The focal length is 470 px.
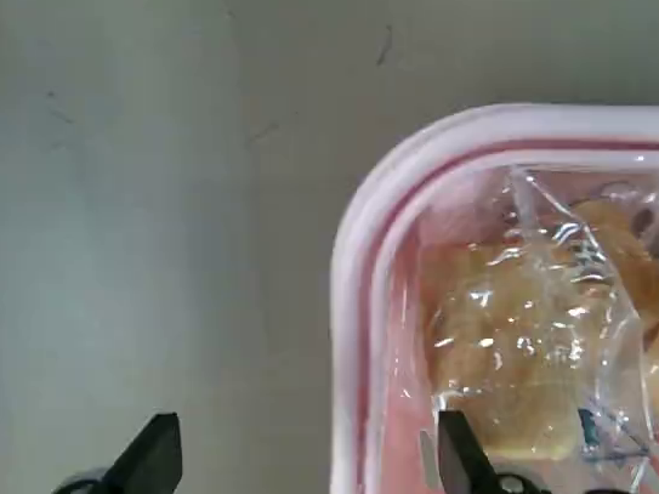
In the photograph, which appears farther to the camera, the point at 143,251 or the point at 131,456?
the point at 143,251

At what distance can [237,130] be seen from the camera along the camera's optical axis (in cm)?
27.1

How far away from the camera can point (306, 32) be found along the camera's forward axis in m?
0.255

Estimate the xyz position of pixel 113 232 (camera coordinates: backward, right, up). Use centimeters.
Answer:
(-29.1, -13.3, 0.9)

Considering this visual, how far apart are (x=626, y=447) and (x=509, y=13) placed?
22.1cm

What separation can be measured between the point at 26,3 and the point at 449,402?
30.9 centimetres

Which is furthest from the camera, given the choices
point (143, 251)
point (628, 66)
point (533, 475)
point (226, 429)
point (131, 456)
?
point (226, 429)

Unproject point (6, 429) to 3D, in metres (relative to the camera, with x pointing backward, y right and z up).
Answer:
(-0.331, -0.227, -0.129)

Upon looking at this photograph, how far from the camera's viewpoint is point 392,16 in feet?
0.818

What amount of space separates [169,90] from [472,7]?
0.563 ft

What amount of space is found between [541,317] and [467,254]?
41 mm

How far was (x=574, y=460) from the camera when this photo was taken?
21.1cm

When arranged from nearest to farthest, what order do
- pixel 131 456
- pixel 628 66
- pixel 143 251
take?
1. pixel 131 456
2. pixel 628 66
3. pixel 143 251

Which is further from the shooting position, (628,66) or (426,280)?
(628,66)

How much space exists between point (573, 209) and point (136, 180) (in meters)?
0.239

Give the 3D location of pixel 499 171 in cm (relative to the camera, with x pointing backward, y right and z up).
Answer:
(-20.5, 7.5, 3.3)

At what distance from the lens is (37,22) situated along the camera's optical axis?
26.8cm

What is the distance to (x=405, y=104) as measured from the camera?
25.9 centimetres

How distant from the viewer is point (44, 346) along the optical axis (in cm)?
31.4

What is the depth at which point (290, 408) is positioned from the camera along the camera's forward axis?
1.006 feet

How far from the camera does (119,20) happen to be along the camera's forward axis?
0.263m

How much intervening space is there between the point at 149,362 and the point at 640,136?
0.295 meters

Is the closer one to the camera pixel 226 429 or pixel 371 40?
pixel 371 40
